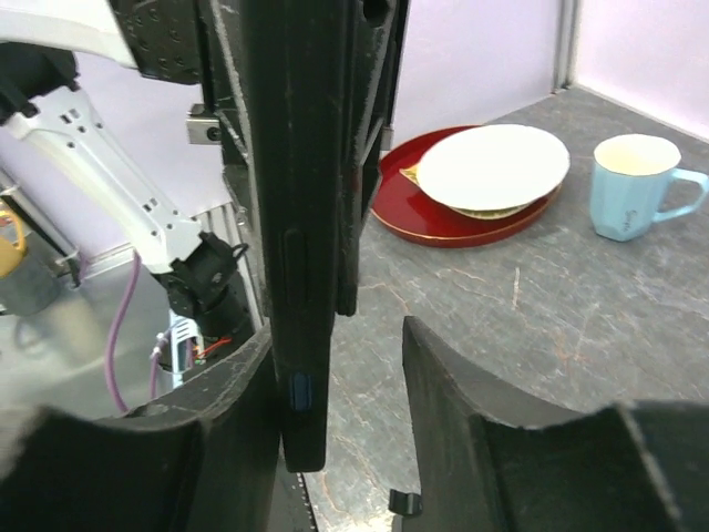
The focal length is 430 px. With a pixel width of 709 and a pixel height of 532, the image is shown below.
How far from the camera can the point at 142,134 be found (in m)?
0.703

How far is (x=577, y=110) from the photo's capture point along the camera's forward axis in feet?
2.547

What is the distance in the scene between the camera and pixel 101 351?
2.044 feet

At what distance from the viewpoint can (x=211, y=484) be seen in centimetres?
6.7

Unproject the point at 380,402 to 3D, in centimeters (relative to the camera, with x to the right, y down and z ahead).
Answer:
(3.0, 14.7, 47.0)

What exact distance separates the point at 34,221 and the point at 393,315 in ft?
2.026

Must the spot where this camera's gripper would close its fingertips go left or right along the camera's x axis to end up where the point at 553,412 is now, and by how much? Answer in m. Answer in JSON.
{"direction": "right", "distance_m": 0.035}

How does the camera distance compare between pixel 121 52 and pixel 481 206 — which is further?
pixel 481 206

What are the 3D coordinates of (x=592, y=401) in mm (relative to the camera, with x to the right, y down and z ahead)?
(233, 131, 418)

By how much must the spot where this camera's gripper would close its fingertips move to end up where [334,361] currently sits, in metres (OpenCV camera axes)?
(-0.020, 0.093, 0.372)

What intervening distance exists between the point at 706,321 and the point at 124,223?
2.012 feet

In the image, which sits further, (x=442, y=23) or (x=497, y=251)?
(x=442, y=23)

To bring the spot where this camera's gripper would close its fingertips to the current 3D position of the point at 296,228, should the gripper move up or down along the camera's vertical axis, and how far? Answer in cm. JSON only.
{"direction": "up", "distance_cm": 2.7}

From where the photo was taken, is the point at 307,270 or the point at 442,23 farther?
the point at 442,23

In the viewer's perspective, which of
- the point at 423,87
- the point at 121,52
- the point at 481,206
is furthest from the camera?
the point at 423,87

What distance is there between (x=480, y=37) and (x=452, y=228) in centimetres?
41.3

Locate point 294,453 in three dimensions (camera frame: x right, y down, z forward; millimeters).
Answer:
(-16, 52, 119)

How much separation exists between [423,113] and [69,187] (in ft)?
2.130

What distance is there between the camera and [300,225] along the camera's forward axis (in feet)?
0.225

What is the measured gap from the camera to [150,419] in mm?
67

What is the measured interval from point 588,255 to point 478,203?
0.500 ft

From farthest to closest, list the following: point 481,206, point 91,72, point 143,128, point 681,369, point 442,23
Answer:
point 442,23, point 143,128, point 91,72, point 481,206, point 681,369

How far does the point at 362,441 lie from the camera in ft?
1.454

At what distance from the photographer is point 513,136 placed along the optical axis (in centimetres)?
65.7

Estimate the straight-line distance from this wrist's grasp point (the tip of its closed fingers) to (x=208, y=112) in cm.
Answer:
9.7

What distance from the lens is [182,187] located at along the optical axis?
784 millimetres

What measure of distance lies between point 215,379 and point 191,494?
3.4 cm
